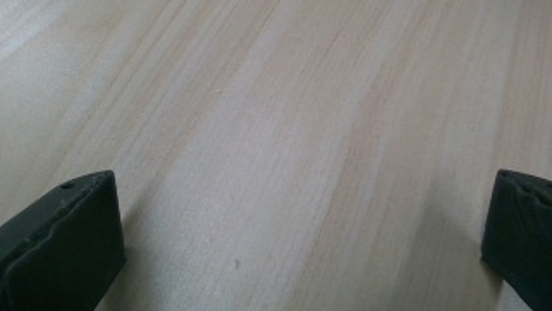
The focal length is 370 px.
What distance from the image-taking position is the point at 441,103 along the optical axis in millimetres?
120

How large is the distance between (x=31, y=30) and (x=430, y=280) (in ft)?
0.493

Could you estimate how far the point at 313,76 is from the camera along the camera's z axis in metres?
0.123

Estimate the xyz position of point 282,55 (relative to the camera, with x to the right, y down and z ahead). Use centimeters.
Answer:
(0.2, -3.4, 12.6)

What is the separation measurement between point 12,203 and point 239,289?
0.067 meters

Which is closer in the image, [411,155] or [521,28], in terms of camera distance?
[411,155]

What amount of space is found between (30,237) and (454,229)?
9.8 cm

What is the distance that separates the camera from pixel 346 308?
0.091 metres

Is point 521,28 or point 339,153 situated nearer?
point 339,153

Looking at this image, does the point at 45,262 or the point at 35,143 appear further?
the point at 35,143

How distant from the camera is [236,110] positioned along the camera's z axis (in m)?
0.116

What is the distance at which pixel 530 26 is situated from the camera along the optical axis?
136 mm

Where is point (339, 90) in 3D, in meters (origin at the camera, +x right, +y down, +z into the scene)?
(0.020, -0.021, 0.121)

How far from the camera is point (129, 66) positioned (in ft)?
0.400

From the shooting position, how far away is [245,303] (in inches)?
3.58

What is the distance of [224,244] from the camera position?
0.097m

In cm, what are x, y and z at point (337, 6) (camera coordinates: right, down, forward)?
(2.3, -5.5, 13.7)

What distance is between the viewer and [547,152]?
11.3 centimetres

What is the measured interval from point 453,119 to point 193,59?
8.6 centimetres

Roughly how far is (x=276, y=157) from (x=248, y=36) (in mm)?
47

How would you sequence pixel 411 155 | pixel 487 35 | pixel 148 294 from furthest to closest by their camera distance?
pixel 487 35 → pixel 411 155 → pixel 148 294

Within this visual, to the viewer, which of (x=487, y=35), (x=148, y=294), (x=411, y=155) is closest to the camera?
(x=148, y=294)

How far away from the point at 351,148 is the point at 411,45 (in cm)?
4.7
